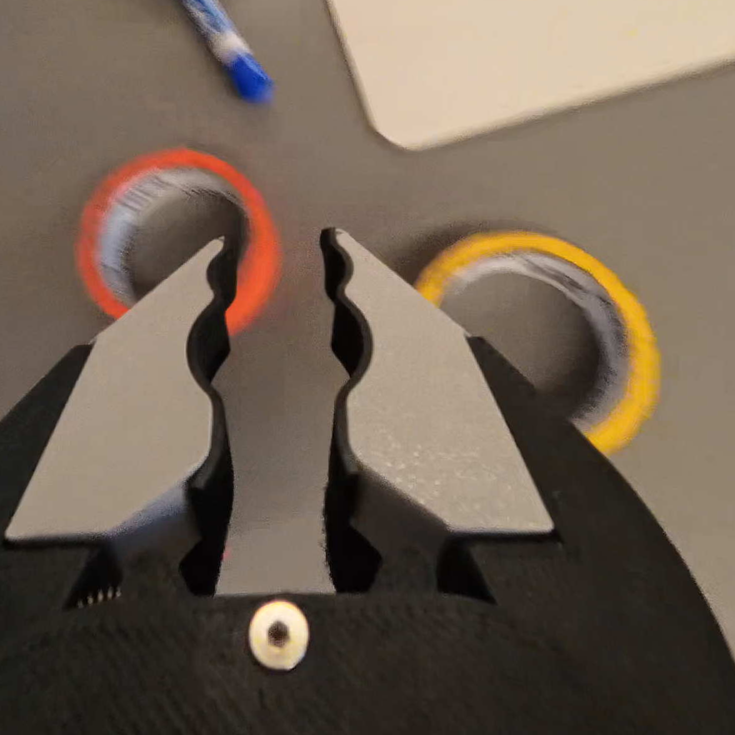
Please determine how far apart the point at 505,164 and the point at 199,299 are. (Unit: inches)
About 8.4 inches, straight-line.
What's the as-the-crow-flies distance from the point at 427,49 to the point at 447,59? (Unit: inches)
The distance is about 0.5 inches.
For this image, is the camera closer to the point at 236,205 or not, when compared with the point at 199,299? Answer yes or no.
No
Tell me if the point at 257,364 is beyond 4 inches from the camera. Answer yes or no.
Yes
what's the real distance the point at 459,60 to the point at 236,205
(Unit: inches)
Looks like 5.8 inches.
